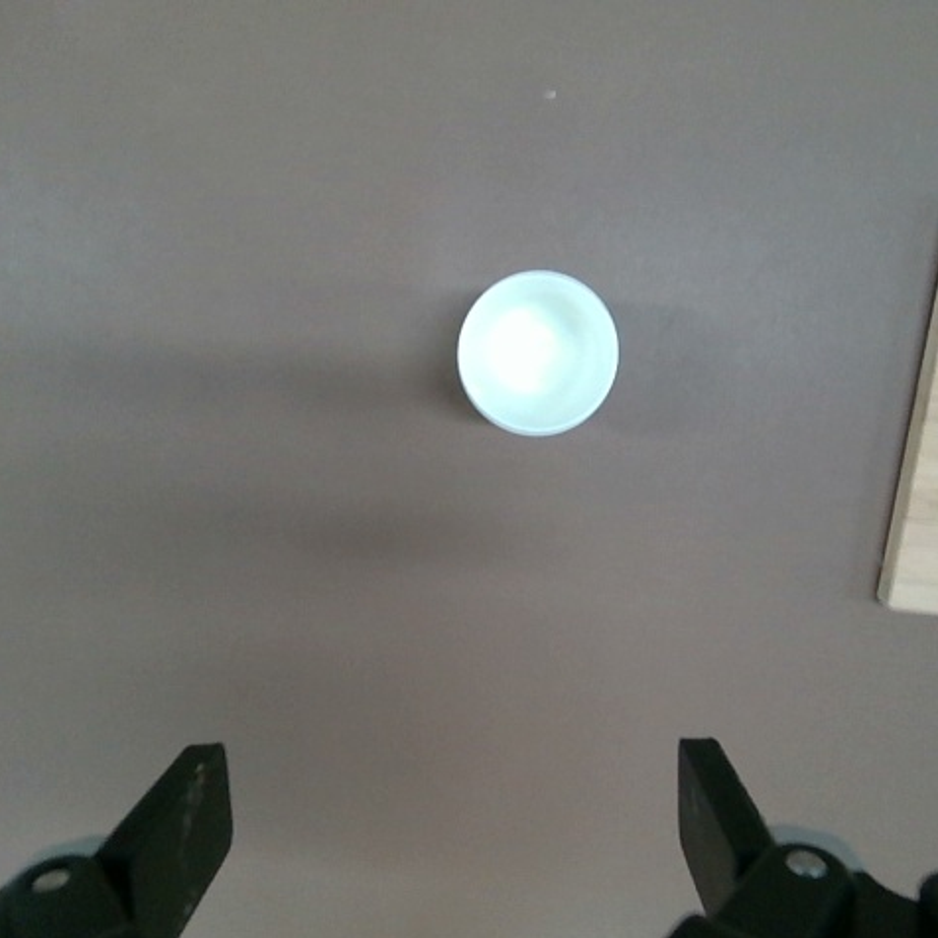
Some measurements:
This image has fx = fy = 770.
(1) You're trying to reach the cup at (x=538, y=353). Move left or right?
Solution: Right
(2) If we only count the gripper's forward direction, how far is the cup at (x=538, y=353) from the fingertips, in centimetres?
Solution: Approximately 23.9 centimetres
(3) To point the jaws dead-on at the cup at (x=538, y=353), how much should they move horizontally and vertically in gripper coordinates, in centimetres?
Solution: Right: 3.1 centimetres, then up: 9.5 centimetres
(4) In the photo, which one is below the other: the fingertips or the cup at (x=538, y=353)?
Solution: The fingertips
